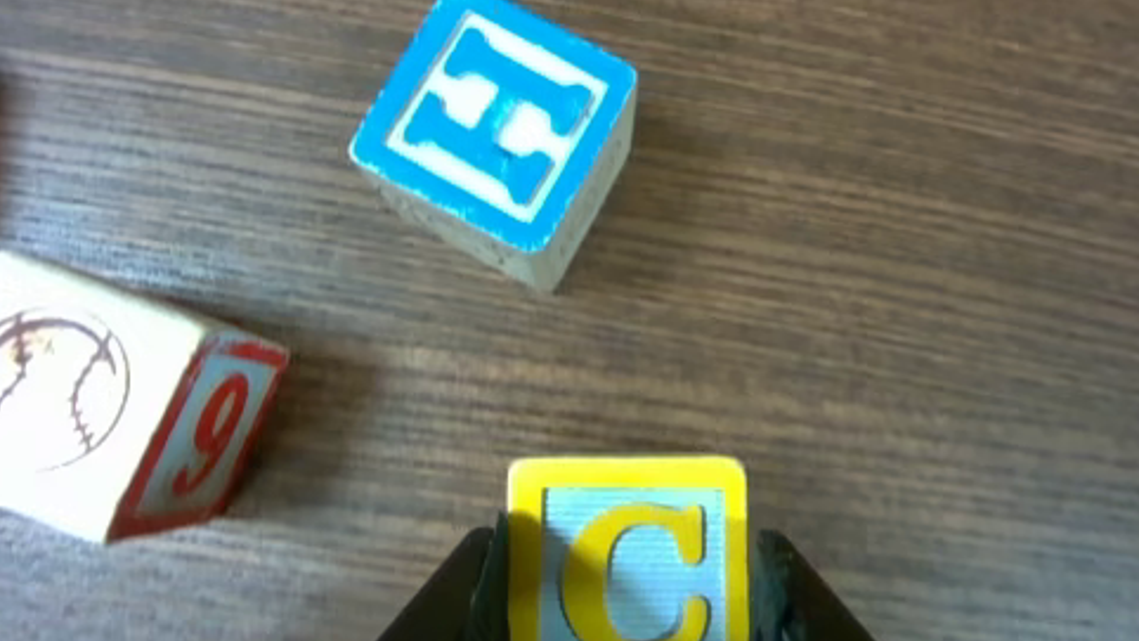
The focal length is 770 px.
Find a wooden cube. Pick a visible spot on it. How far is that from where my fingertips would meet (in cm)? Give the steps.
Where the fingertips would meet: pixel (631, 568), depth ~ 9.5 cm
Wooden cube: pixel (86, 405), depth ~ 9.6 cm
Ahead = object depth - fingertip depth = 9.6 - 9.5 = 0.1 cm
Right of the fingertips ~ -6.9 cm
Down from the fingertips ~ -2.0 cm
Straight-line distance = sqrt(ahead**2 + right**2 + down**2) = sqrt(0.1**2 + (-6.9)**2 + (-2.0)**2) = 7.2 cm
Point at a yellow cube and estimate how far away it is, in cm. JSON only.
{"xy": [627, 523], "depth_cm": 8.9}
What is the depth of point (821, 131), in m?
0.141
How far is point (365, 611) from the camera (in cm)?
12.2
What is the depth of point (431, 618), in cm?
6.9
